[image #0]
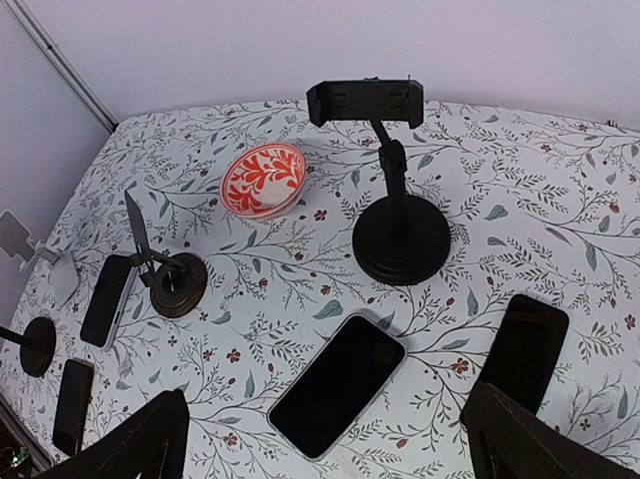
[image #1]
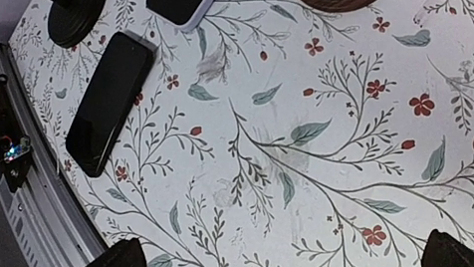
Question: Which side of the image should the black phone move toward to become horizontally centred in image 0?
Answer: Left

